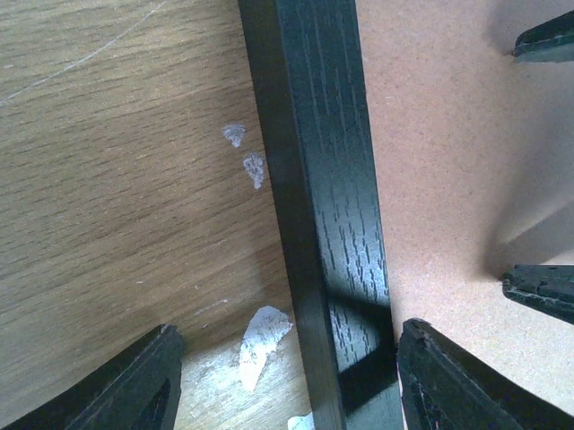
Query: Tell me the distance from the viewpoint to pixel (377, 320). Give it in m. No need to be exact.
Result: 0.09 m
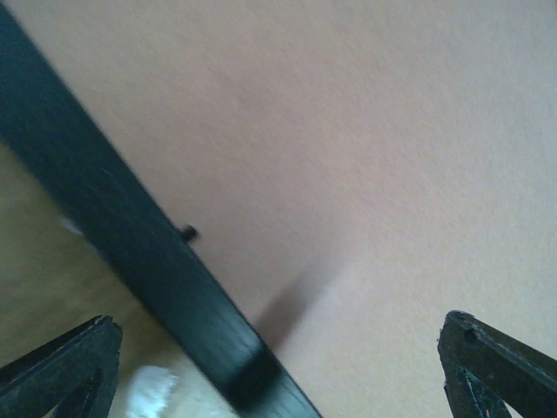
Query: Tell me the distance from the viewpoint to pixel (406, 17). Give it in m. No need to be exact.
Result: 0.18 m
